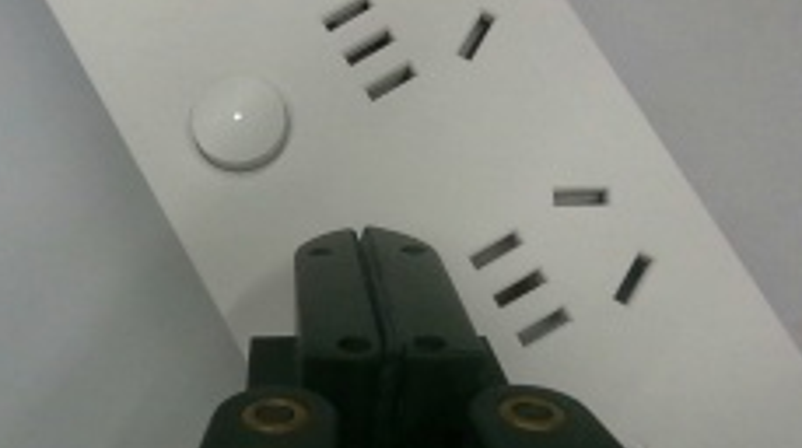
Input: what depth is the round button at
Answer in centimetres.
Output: The camera is 11.3 centimetres from the round button.
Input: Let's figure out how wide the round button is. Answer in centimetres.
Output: 1.4 centimetres wide.
